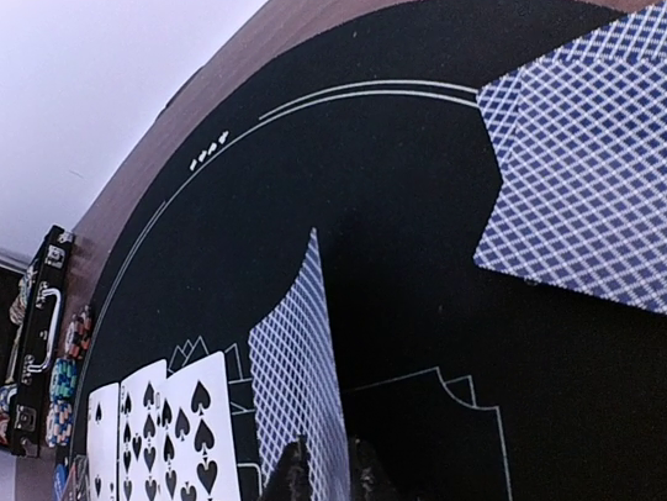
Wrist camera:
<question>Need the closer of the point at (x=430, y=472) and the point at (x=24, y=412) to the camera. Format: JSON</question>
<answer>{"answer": "point at (x=430, y=472)"}</answer>
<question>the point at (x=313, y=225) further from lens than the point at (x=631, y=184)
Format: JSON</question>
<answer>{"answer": true}</answer>
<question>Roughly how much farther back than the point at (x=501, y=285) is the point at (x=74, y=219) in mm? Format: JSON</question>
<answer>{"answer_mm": 433}</answer>
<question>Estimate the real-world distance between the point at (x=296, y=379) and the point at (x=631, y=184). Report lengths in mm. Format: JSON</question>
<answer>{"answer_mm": 110}</answer>
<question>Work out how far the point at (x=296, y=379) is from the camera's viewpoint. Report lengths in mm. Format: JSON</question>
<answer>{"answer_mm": 130}</answer>
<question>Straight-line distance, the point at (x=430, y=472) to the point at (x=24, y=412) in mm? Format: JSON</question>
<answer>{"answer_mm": 462}</answer>
